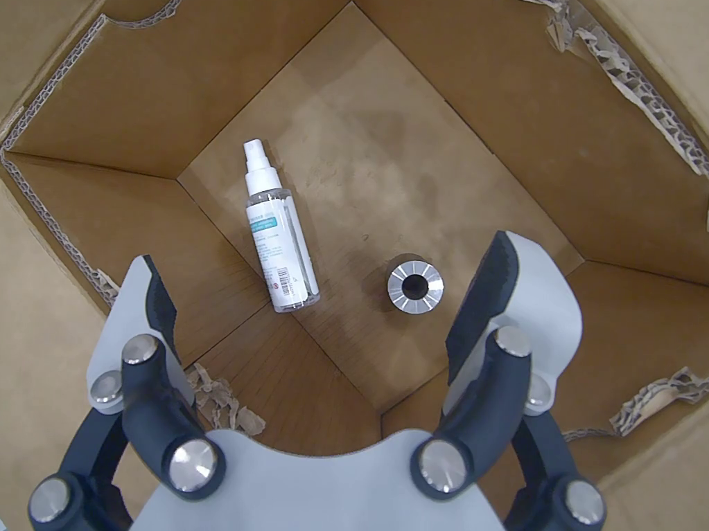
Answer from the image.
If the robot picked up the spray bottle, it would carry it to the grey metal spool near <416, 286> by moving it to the right in the frame.
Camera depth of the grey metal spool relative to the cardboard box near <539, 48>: farther.
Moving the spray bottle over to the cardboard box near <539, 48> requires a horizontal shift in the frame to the right.
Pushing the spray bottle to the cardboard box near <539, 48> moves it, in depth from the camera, closer
